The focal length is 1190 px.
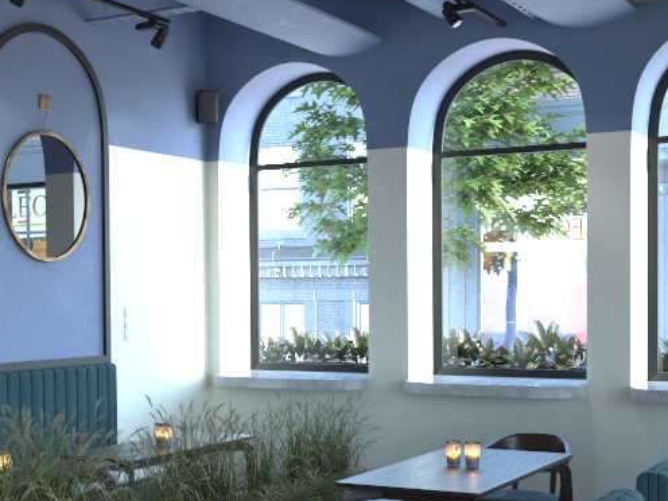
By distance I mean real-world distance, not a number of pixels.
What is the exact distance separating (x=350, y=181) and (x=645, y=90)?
239 centimetres

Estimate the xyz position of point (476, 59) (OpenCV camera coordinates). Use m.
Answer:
(1.03, -1.39, 8.93)

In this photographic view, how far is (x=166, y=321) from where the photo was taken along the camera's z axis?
29.3 feet

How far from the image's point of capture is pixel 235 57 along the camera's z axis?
30.9 feet

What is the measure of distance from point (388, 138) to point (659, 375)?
2541mm

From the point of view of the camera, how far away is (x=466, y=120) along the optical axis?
9.07 meters

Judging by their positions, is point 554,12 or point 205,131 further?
point 205,131

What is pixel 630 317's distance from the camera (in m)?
7.98

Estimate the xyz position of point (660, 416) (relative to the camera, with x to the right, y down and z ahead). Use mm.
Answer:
(2127, 1089, 7864)

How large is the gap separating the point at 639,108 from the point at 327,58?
7.59 feet

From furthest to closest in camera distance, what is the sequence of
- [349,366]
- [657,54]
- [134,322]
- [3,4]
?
[349,366], [134,322], [657,54], [3,4]

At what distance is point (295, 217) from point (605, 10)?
10.0 feet

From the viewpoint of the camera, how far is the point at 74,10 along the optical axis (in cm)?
809

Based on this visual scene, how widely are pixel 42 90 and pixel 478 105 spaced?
3227mm

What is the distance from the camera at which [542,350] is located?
8.75m

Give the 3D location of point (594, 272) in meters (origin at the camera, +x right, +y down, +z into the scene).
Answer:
(1.74, 0.15, 8.10)

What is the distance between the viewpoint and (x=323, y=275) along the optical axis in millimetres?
9568

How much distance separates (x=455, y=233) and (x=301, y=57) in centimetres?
178

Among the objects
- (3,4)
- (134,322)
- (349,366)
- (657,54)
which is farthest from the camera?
(349,366)

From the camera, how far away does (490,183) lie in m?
8.97

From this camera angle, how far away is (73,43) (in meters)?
8.03

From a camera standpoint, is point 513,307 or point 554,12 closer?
point 554,12

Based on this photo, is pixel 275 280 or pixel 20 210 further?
pixel 275 280
